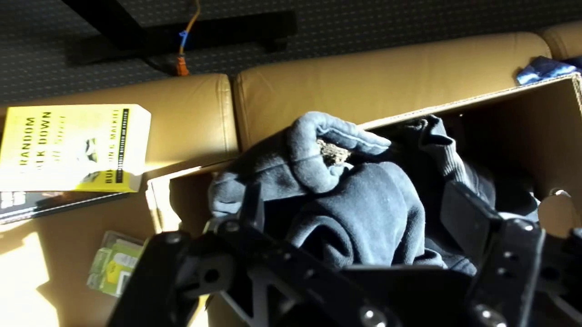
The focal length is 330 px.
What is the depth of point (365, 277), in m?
0.09
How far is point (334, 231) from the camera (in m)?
0.23
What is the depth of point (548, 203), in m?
0.33
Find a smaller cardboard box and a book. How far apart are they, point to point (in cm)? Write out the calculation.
Smaller cardboard box: pixel (520, 121), depth: about 34.7 cm
Book: pixel (73, 146), depth: about 52.0 cm
Gap in the image plane: about 57.8 cm
Depth gap = 52.0 - 34.7 = 17.3 cm
Distance = sqrt(gap in the image plane^2 + depth gap^2) = sqrt(57.8^2 + 17.3^2) = 60.3 cm
